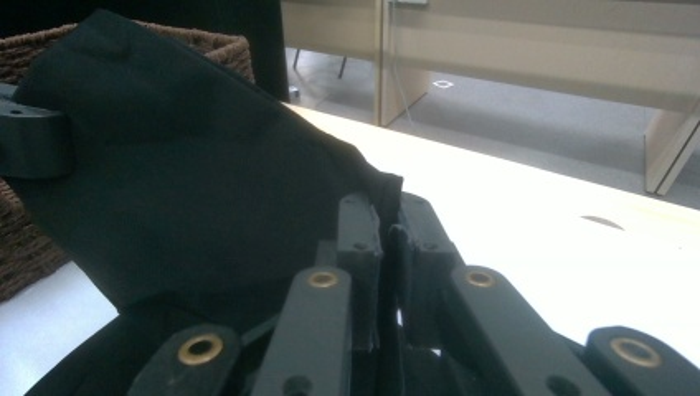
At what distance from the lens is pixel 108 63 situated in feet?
0.335

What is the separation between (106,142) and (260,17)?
4.162 feet

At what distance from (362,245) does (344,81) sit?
2.391 m

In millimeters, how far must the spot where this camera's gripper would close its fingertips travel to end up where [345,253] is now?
42

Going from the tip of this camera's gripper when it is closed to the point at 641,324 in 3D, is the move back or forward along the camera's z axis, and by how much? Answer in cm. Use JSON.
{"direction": "forward", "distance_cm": 11.8}

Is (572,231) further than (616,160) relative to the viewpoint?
No

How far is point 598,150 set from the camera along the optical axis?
1.607 m

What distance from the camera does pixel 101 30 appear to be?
10.1 centimetres

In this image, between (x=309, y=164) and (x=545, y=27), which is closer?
(x=309, y=164)

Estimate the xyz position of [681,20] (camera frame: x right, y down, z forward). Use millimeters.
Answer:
(997, -534, 1076)

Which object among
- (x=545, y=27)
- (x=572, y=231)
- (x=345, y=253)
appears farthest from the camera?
(x=545, y=27)

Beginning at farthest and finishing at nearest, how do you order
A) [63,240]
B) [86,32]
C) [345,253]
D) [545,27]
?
[545,27] > [63,240] > [86,32] > [345,253]

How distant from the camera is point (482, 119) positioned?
1.888 meters

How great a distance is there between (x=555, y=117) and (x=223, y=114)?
213.3 cm

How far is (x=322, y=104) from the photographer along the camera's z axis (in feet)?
6.814

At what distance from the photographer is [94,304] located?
25.7cm

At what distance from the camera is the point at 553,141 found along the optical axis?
1691 mm

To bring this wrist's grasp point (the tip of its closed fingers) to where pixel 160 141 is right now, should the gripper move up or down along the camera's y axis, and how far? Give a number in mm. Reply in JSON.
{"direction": "up", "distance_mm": 25}

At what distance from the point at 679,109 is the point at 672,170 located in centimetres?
22.9

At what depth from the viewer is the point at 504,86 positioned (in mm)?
2233

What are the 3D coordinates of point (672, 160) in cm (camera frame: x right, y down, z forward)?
(116.0, -13.3, 127.6)

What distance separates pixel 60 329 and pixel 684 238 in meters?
0.498

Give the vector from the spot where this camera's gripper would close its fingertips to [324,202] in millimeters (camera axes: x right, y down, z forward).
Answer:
(-17, -5, 1)

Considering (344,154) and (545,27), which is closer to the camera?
(344,154)

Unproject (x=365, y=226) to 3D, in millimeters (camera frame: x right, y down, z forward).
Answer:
(4, 7, 83)

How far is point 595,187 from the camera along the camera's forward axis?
0.377 m
